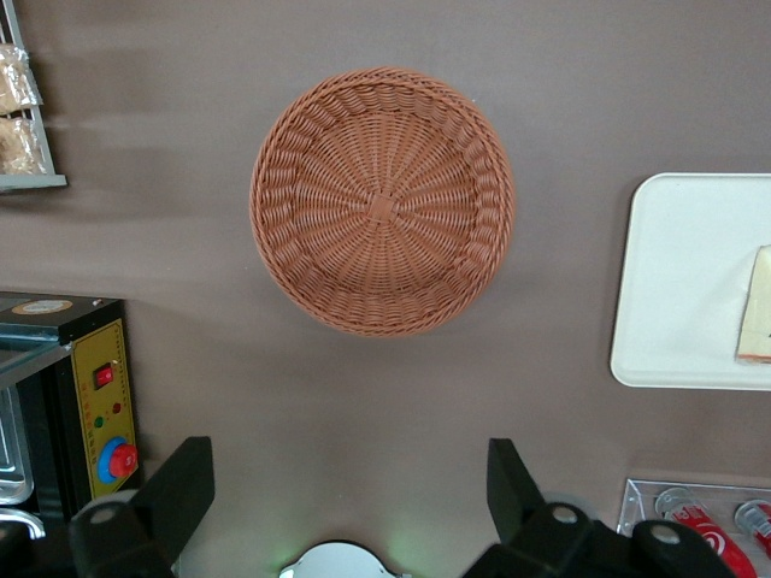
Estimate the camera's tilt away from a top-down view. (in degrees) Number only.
15
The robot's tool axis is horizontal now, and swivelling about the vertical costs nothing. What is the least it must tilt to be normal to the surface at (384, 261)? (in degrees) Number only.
89
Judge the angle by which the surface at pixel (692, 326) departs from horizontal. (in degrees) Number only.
0
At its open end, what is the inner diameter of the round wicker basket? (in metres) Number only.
0.275
